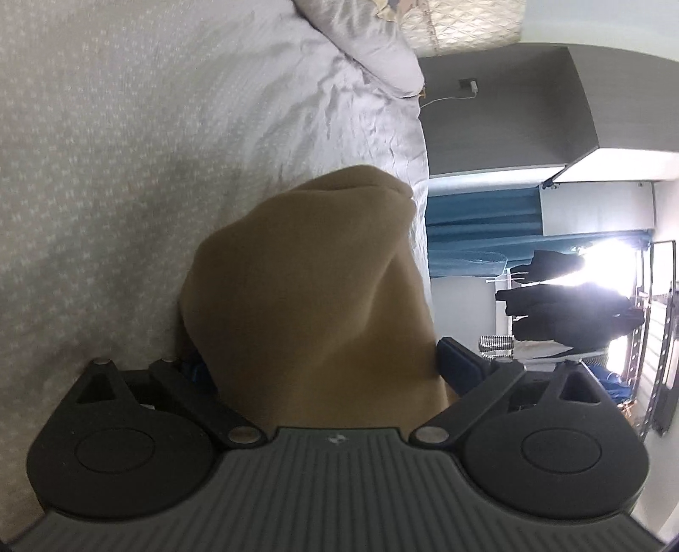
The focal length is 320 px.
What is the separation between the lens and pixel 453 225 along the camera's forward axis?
2.273 m

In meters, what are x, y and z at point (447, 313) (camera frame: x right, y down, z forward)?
(0.845, 0.360, 2.384)

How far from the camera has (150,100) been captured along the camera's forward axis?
0.396 ft

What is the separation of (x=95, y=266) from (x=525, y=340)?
6.045 feet

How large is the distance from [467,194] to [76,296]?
7.922 ft

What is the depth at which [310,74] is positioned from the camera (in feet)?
0.975

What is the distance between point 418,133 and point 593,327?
1270 mm

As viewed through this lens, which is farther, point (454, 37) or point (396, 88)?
point (454, 37)

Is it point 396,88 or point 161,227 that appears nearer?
point 161,227

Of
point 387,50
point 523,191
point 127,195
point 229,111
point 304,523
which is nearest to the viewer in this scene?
point 304,523

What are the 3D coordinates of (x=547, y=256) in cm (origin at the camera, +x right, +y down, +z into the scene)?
(135.1, -6.9, 174.2)

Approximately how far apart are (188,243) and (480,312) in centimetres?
245.2

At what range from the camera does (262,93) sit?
0.696 ft

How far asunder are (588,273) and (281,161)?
2.111 meters

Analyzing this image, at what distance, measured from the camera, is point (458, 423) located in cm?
6.5

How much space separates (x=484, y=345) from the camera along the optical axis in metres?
2.058

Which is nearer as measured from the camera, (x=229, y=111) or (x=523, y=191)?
(x=229, y=111)

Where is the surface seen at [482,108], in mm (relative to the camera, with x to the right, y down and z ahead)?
(719, -798, 1335)

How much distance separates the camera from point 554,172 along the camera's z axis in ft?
4.463

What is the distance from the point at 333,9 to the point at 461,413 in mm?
401

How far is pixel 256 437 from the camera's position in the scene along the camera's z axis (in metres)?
0.062

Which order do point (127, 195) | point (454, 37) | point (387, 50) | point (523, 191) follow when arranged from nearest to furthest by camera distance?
point (127, 195), point (387, 50), point (454, 37), point (523, 191)

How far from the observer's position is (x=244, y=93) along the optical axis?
0.192 meters
